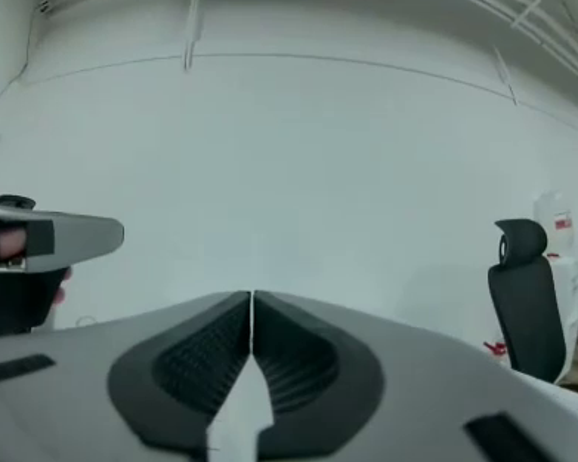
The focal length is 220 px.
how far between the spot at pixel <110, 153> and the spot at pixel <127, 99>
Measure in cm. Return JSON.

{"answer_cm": 35.1}

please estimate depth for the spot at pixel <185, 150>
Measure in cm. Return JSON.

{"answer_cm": 97.5}

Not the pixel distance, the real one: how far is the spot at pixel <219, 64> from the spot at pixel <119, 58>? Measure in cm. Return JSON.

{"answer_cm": 75.7}

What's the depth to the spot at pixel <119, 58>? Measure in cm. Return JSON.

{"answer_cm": 92.3}

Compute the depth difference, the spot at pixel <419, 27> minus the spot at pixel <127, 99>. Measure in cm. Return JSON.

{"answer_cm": 22.2}

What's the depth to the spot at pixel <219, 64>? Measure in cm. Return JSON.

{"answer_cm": 100.6}

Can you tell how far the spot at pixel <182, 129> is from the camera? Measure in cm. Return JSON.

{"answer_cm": 97.6}

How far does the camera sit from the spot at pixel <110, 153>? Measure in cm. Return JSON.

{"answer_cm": 93.2}

